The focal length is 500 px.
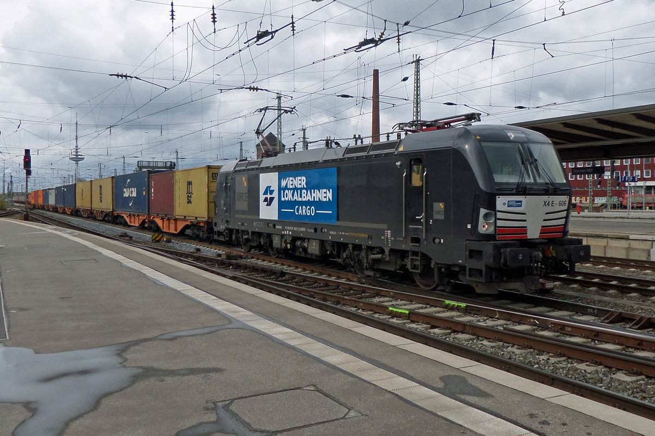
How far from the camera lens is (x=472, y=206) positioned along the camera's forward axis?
941 cm

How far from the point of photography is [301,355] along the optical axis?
6.06 metres

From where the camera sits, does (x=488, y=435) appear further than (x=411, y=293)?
No

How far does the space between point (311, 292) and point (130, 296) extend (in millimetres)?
3925

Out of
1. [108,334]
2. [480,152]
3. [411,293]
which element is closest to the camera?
[108,334]

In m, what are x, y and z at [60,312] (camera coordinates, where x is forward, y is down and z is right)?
(8.43, 1.59, -4.51)

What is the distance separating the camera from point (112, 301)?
30.4 ft

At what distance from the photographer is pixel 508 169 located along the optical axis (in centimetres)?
962

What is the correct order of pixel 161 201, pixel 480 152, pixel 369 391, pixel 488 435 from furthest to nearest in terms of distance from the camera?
pixel 161 201 > pixel 480 152 > pixel 369 391 > pixel 488 435

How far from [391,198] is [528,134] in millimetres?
3190

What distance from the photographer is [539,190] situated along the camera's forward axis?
9766 millimetres

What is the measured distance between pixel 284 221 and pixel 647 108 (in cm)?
1060

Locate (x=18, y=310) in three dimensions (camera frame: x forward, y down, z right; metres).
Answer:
(8.48, 1.58, -5.25)

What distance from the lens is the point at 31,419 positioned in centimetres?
431

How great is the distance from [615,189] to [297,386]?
3303 inches

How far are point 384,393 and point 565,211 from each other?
711 cm

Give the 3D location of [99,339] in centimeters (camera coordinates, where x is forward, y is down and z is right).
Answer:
(681, 166, -312)

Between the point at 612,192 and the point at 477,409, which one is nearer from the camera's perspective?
the point at 477,409

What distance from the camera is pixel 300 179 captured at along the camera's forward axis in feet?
49.0

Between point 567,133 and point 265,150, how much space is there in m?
12.4

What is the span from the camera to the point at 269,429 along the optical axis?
13.5ft

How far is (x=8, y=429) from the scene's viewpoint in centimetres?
410
